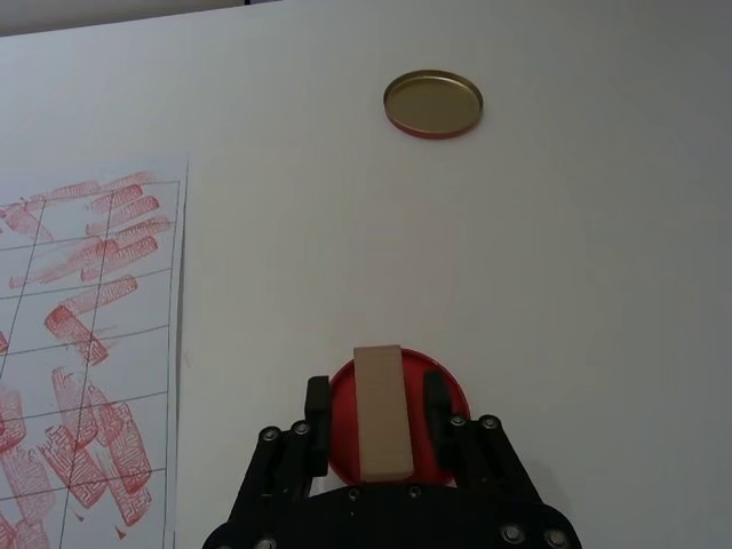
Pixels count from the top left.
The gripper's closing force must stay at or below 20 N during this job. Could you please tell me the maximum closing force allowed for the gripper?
The maximum closing force allowed is 20 N.
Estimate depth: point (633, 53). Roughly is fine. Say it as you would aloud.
thirty-two centimetres
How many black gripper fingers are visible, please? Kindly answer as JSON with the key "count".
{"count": 2}
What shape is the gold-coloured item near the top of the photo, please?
Round, like a disc
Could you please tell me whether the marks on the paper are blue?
No, they are not.
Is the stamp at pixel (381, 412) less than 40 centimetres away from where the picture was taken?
yes
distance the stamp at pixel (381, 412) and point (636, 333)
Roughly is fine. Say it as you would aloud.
fourteen centimetres
